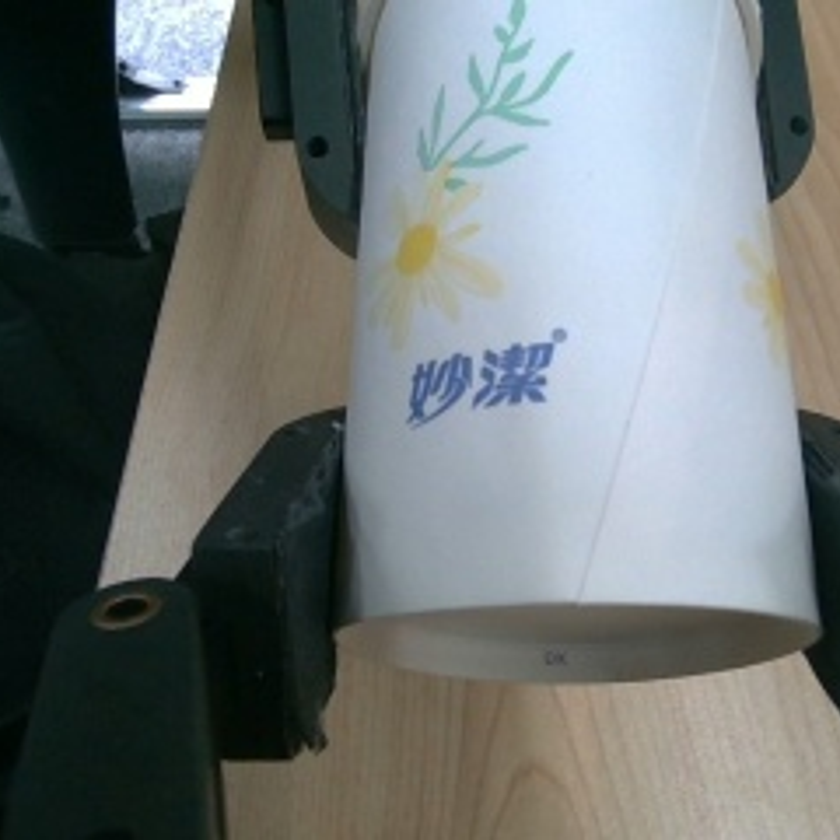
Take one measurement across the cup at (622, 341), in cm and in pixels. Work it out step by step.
Real span ~ 4.6 cm
Opposite edges: (355, 341), (785, 341)
Apparent span = 785 - 355 = 430 px
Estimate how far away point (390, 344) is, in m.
0.08
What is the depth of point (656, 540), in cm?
6.8
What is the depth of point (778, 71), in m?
0.12
